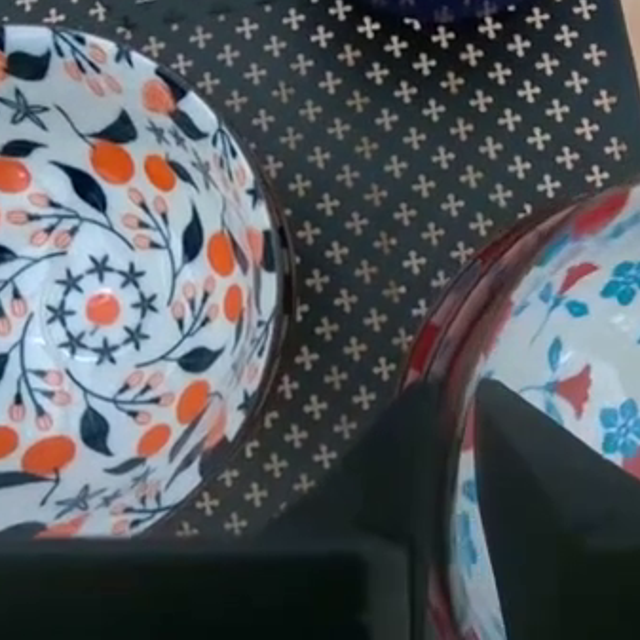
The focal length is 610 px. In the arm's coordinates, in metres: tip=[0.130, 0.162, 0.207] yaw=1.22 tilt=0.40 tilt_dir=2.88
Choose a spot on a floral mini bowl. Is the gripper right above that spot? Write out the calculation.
Floral mini bowl: pixel (44, 261)
Where the gripper would land: (445, 371)
Gap right in the image ≈ -0.116 m
Gap up in the image ≈ 0.033 m
Image right, in the arm's axes = (cos(yaw), sin(yaw)) = (cos(1.22), sin(1.22)) = (0.344, 0.939)
Image up, in the arm's axes = (-sin(yaw), cos(yaw)) = (-0.939, 0.344)
Move = gap right × image right + gap up × image up = -0.116 × (0.344, 0.939) + 0.033 × (-0.939, 0.344) = (-0.071, -0.098) m
Goal = tip + move = (0.130, 0.162) + (-0.071, -0.098) = (0.059, 0.064) m
Length of the move = √((-0.071)² + (-0.098)²) = 0.121 m
Lined up (within 0.02 m)? 0.121 ≥ 0.02, so no
